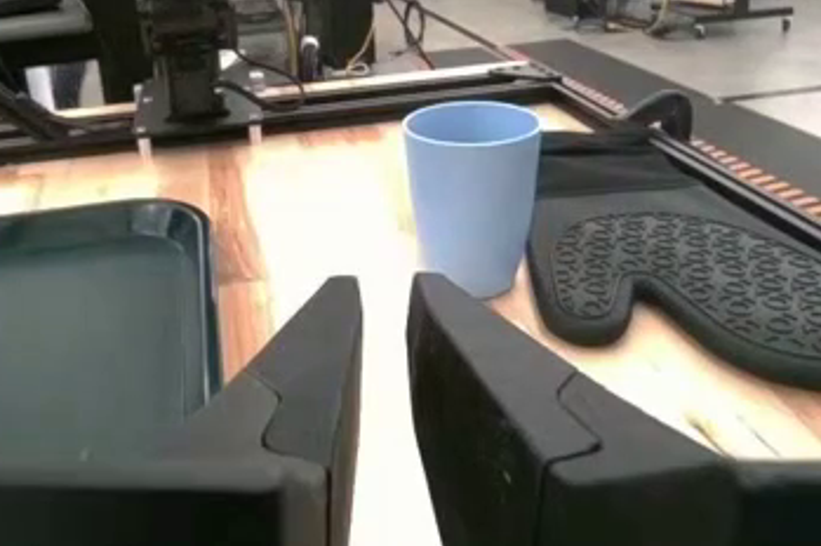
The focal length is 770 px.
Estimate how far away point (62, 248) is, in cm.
56.3
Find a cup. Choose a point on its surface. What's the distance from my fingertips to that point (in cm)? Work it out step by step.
Where the fingertips would meet: at (388, 312), depth ≈ 10.9 cm
Cup: at (452, 161), depth ≈ 42.0 cm
Ahead = object depth − fingertip depth = 42.0 − 10.9 = 31.1 cm
Right of the fingertips ≈ 6.5 cm
Down from the fingertips ≈ -3.0 cm
Distance = √(ahead² + right² + down²) = √(31.1² + 6.5² + (-3.0)²) = 31.9 cm
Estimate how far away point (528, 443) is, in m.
0.063
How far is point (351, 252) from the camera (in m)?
0.522
